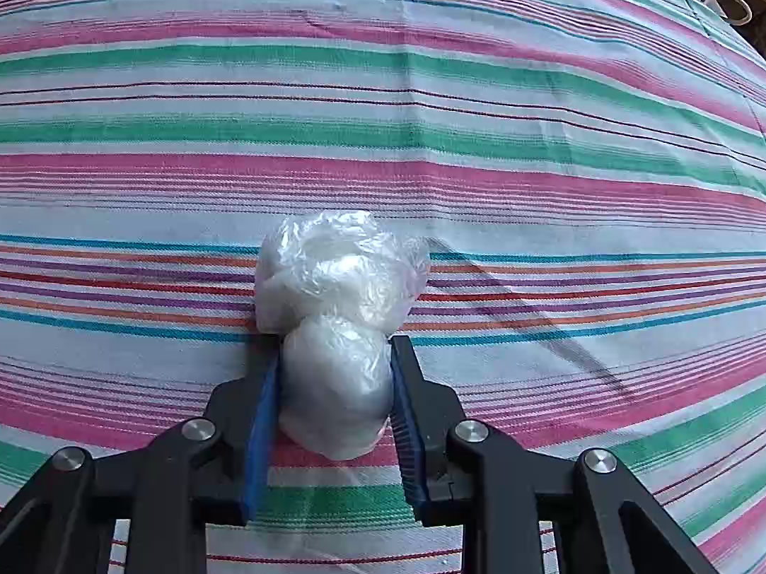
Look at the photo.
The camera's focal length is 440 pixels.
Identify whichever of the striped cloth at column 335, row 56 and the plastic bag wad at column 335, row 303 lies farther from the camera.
the striped cloth

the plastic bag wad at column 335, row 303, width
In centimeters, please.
about 3.7 cm

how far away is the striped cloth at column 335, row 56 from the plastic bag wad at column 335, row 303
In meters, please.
about 0.125 m

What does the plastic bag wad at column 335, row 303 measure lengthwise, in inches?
about 2.7 in

